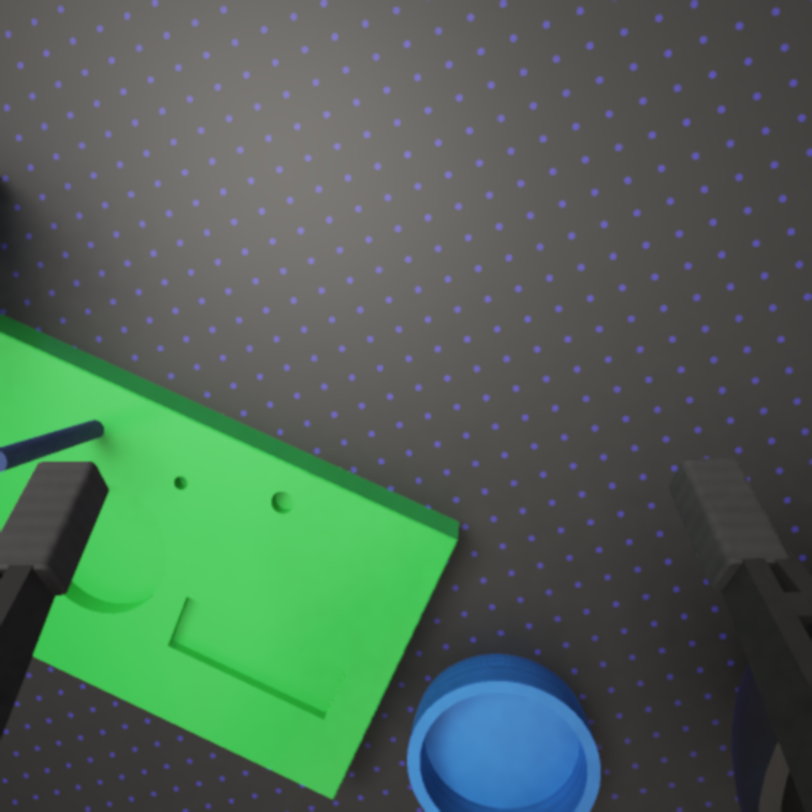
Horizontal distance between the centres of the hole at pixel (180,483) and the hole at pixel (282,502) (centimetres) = 3
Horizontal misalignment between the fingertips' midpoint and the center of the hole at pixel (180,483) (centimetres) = 9
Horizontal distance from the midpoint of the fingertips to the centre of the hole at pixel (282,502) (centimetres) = 6
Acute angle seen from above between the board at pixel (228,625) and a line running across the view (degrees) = 23
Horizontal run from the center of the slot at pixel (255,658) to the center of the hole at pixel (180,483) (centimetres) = 7
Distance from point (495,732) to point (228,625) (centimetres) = 10
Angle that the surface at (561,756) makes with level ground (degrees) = 0
